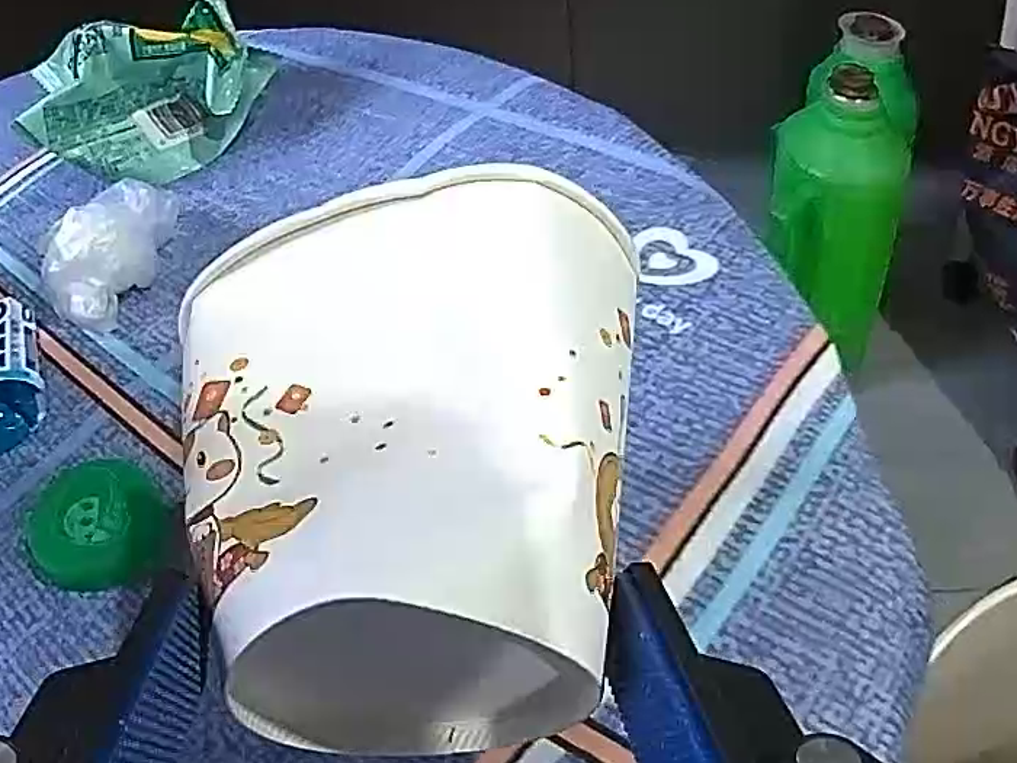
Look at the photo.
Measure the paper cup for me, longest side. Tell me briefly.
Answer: 3.7 in or so.
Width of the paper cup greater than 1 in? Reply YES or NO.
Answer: YES
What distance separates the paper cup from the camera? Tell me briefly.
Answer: Roughly 4.6 in.
